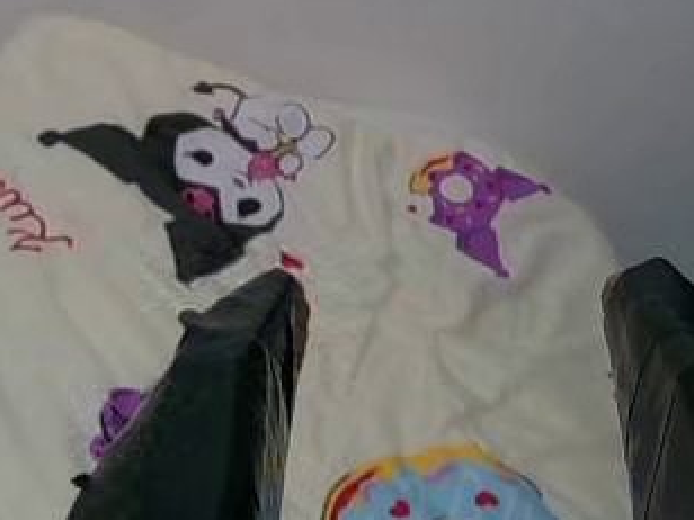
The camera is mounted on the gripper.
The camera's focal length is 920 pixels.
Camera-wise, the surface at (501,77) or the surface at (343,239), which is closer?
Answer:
The surface at (343,239).
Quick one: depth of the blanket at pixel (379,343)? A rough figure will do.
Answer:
Approximately 0.64 m.
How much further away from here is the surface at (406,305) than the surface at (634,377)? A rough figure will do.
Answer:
Approximately 0.59 m.
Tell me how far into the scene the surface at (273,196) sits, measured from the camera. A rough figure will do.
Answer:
Approximately 0.73 m.
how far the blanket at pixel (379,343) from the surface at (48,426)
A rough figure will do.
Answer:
Approximately 0.23 m.
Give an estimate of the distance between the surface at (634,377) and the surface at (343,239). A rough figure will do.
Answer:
Approximately 0.62 m.
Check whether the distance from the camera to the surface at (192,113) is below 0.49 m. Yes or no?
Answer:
No.
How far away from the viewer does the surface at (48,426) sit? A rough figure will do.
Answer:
Approximately 0.51 m.
